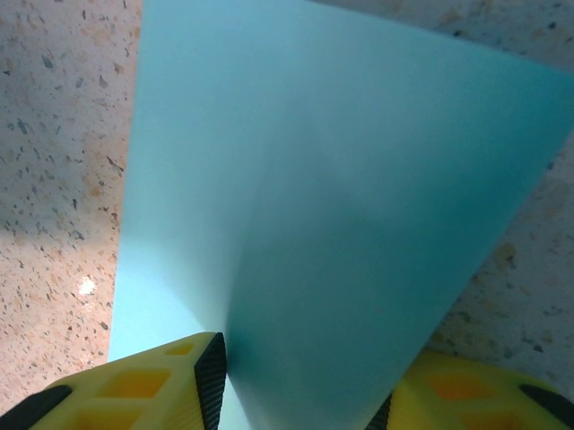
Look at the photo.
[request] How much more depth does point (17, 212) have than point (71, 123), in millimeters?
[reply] Point (17, 212) sits 28 millimeters further back.
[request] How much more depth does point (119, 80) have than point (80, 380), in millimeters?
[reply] Point (119, 80) sits 25 millimeters further back.
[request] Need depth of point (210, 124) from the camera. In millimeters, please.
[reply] Maybe 83 millimeters.
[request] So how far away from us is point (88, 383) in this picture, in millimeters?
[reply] Looks like 63 millimeters.
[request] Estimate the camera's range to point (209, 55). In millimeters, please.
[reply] About 78 millimeters.
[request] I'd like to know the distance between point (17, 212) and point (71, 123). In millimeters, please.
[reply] About 53 millimeters.
